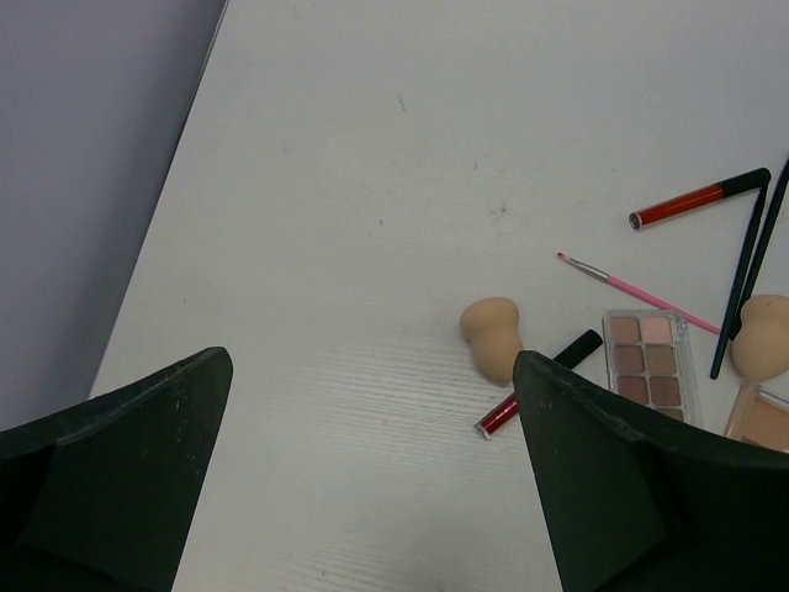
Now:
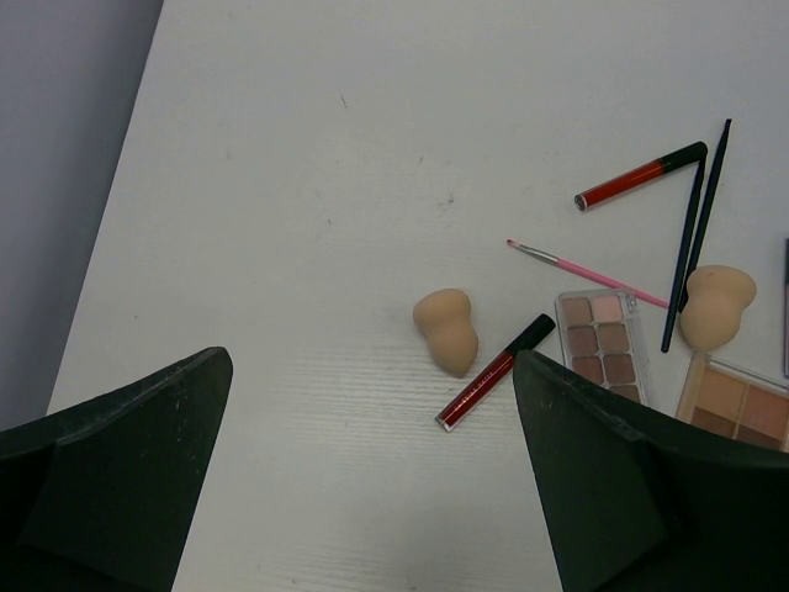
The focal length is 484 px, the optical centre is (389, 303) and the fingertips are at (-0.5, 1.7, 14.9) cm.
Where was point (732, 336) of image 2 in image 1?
[786, 368]
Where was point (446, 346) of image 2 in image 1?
[491, 354]
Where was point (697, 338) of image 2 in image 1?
[748, 367]
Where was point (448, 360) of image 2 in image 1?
[491, 368]
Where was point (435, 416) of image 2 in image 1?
[475, 422]
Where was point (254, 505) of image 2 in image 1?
[287, 496]
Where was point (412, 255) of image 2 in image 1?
[461, 261]
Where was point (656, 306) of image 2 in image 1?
[707, 332]
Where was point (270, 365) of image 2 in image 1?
[313, 359]
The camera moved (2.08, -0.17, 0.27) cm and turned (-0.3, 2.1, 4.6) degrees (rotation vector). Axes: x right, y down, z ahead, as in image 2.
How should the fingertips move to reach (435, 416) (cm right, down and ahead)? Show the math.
Match in image 1: (475, 422)
Lens distortion: small
Without the rotation = (475, 422) rotated by (0.3, -2.1, -4.6) degrees = (466, 412)
Parallax in x = 466 - 435 = 31 px
Pixels from centre = 466 - 389 = 77 px
Depth = (focal length * move right - pixels from centre * move ahead) / parallax = (484 * 2.08 - 77 * 0.27) / 31 = (1006.72 - 20.79) / 31 = 985.93 / 31 = 31.8 cm
Right of the camera = (x - centre x) * depth / focal length = (435 - 389) * 31.8 / 484 = 3.0 cm
Down from the camera = (y - centre y) * depth / focal length = (416 - 303) * 31.8 / 484 = 7.4 cm
From the fingertips = (right, down, depth) - fingertips = (3.0, 7.4, 31.8) - (-0.5, 1.7, 14.9) = (3.5, 5.7, 16.9) cm
Between the fingers? no
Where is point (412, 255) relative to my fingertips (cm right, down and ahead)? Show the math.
Match in image 1: (461, 261)
Lens distortion: small
Without the rotation = (461, 261) rotated by (0.3, -2.1, -4.6) degrees = (439, 254)
Parallax in x = 439 - 412 = 27 px
Pixels from centre = 439 - 389 = 50 px
Depth = (focal length * move right - pixels from centre * move ahead) / parallax = (484 * 2.08 - 50 * 0.27) / 27 = (1006.72 - 13.5) / 27 = 993.22 / 27 = 36.8 cm
Right of the camera = (x - centre x) * depth / focal length = (412 - 389) * 36.8 / 484 = 1.7 cm
Down from the camera = (y - centre y) * depth / focal length = (255 - 303) * 36.8 / 484 = -3.6 cm
From the fingertips = (right, down, depth) - fingertips = (1.7, -3.6, 36.8) - (-0.5, 1.7, 14.9) = (2.2, -5.3, 21.9) cm
Between the fingers? no
